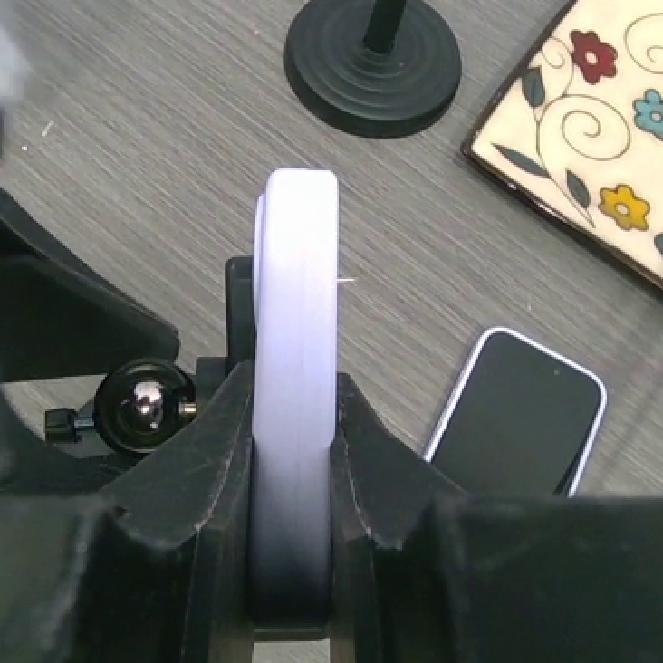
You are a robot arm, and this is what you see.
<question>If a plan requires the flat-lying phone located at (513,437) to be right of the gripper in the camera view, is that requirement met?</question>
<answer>Yes</answer>
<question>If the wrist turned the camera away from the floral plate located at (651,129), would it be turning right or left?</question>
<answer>Left</answer>
